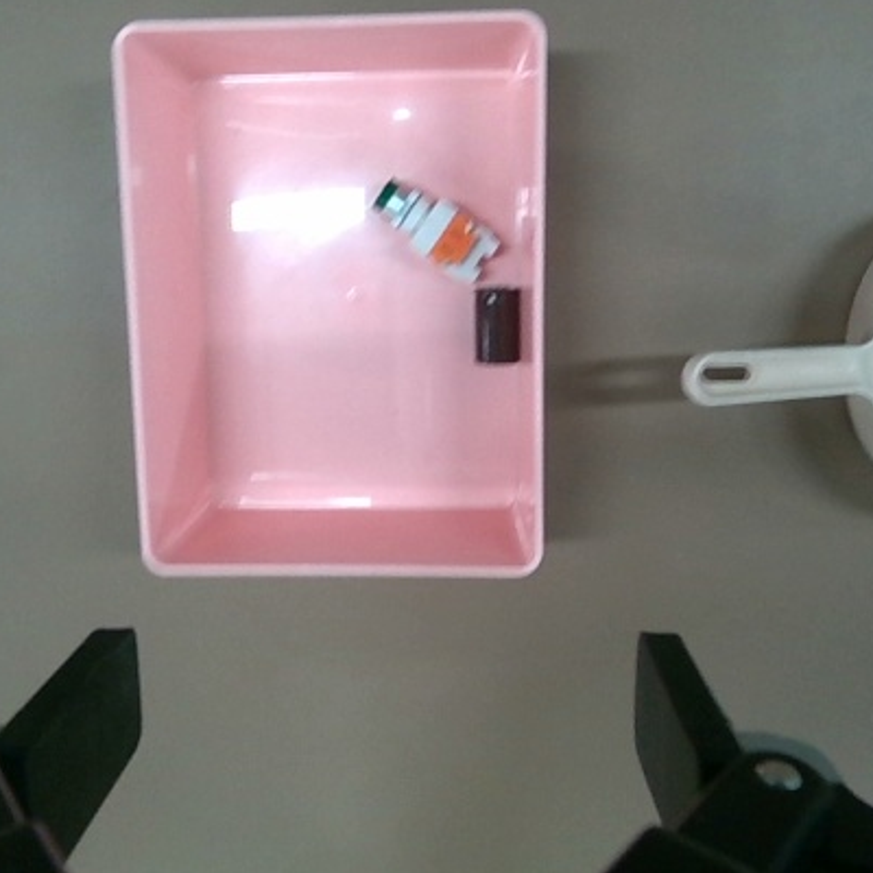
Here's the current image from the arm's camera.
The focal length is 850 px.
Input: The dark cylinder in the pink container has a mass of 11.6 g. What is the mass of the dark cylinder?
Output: 11.6 g
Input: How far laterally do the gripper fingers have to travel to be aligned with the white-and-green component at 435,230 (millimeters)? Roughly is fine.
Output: Right: 6 millimeters
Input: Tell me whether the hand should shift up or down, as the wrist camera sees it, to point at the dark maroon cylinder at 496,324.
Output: Up
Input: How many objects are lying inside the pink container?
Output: There are two objects inside the pink container.
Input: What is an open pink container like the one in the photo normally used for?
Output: It is normally used for holding or storing things.
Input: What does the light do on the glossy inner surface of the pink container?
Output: It reflects as bright white glare spots.
